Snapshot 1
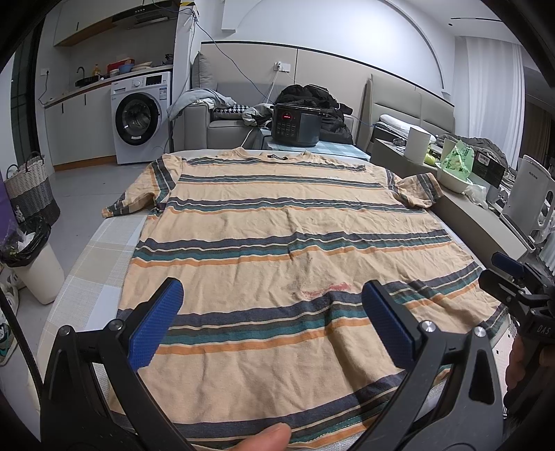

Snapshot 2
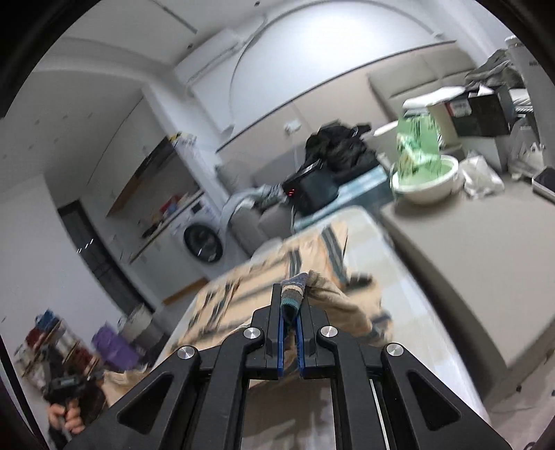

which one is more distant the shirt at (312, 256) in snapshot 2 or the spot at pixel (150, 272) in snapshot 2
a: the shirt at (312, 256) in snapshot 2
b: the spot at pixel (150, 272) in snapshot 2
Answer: b
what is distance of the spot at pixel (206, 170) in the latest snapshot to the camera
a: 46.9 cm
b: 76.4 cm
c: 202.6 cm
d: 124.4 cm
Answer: c
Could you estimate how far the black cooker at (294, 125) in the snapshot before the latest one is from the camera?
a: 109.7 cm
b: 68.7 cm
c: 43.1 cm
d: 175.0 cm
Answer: a
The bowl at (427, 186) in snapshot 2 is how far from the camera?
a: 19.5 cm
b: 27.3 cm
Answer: b
